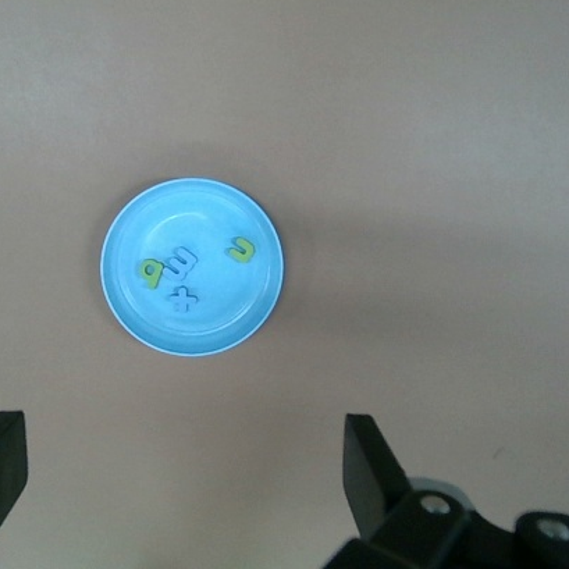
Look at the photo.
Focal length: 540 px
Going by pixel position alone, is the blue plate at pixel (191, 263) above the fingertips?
yep
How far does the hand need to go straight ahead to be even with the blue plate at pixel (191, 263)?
44.9 cm
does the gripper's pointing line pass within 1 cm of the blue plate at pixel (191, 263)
nope
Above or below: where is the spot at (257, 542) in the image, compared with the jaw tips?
below
